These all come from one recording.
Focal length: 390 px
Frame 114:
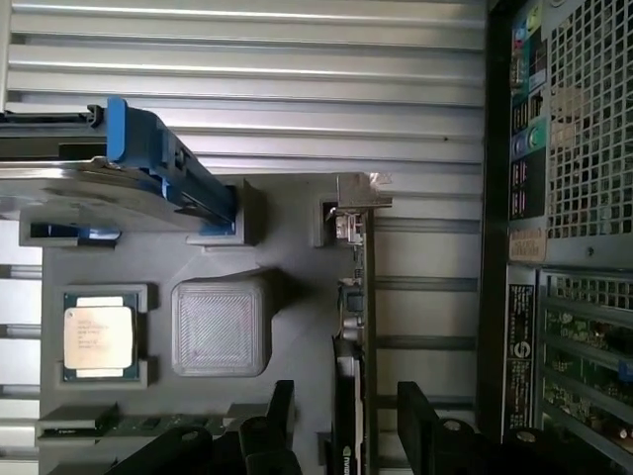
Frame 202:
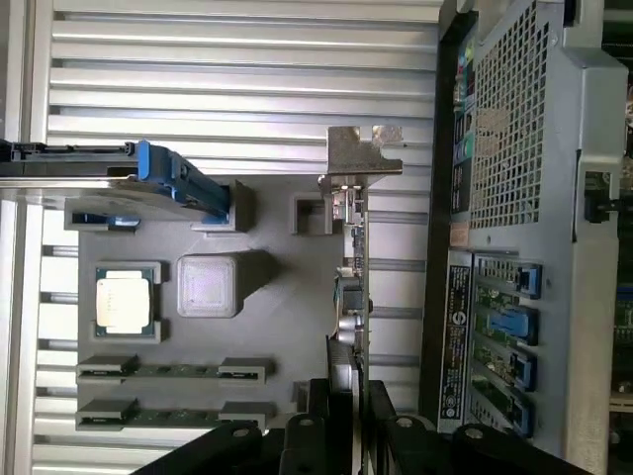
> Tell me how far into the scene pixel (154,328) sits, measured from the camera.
30.9 cm
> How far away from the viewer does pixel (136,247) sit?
32.1 cm
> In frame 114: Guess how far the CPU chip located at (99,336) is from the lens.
23.8 cm
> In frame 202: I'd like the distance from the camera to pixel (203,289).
17.9 cm
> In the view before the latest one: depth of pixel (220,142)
26.7 cm
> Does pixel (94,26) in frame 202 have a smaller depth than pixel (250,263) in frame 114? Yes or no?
no
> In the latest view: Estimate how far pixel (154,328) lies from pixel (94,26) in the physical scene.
26.3 cm
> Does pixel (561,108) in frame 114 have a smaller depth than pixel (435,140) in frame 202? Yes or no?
yes
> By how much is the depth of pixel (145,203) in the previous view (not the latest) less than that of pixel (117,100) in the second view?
18.2 cm
